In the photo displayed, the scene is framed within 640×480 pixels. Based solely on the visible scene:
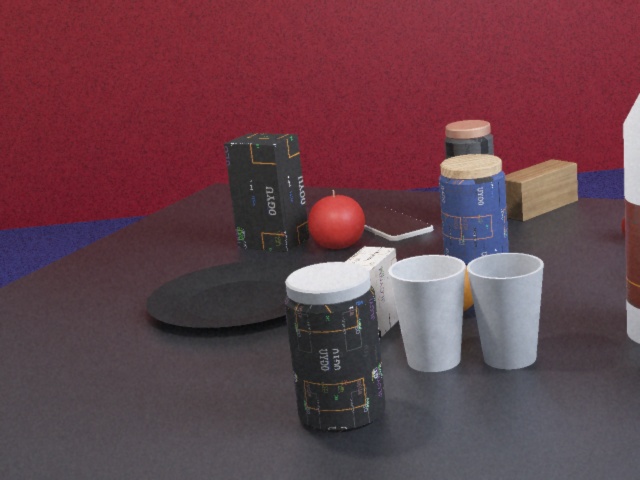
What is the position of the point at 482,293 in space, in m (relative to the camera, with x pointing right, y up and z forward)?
(0.166, -0.055, 1.082)

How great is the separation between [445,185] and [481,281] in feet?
1.104

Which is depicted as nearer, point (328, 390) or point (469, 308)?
point (328, 390)

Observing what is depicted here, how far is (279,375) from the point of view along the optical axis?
3.775ft

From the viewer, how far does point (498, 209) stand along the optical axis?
1.392 meters

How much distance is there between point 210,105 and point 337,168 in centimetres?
61.9

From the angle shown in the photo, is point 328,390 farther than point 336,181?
No

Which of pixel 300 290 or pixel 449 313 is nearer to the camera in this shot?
pixel 300 290

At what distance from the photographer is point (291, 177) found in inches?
61.06

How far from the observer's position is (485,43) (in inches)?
177.17

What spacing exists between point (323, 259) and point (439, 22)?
3.156m

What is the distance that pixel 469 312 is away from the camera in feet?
4.145

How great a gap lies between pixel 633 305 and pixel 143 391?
0.534 meters

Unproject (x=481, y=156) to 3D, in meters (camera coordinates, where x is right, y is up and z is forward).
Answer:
(0.217, 0.112, 1.425)

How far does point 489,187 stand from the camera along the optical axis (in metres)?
1.375

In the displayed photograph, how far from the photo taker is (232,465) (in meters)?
0.975

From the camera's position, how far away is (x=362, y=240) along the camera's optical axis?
1.569m

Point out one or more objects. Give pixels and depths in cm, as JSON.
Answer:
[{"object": "cup", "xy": [430, 309], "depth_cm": 108.7}, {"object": "plate", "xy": [224, 295], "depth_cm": 139.6}]
